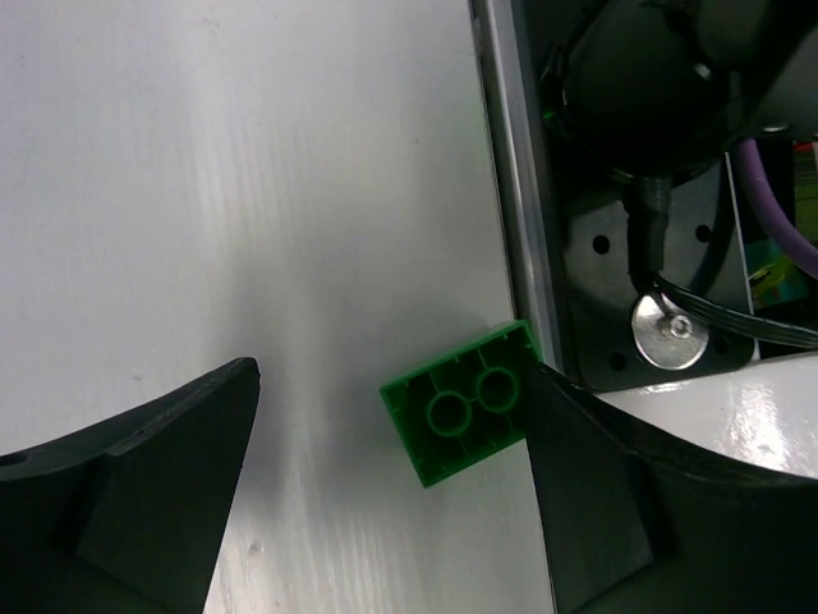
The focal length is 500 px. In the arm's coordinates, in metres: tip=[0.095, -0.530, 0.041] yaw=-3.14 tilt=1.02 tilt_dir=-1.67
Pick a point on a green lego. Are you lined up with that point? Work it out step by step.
Green lego: pixel (455, 409)
Spot straight below the gripper: (380, 372)
Offset right in the image ≈ 0.020 m
Offset up in the image ≈ -0.011 m
Image right, in the arm's axes = (cos(yaw), sin(yaw)) = (cos(-3.14), sin(-3.14)) = (-1.000, -0.002)
Image up, in the arm's axes = (-sin(yaw), cos(yaw)) = (0.002, -1.000)
Move = offset right * image right + offset up * image up = 0.020 * (-1.000, -0.002) + (-0.011) * (0.002, -1.000) = (-0.020, 0.011) m
Goal = tip + move = (0.095, -0.530) + (-0.020, 0.011) = (0.075, -0.519) m
Length of the move = sqrt((-0.020)^2 + 0.011^2) = 0.023 m
Lined up (within 0.02 m)? 0.023 >= 0.02, so no
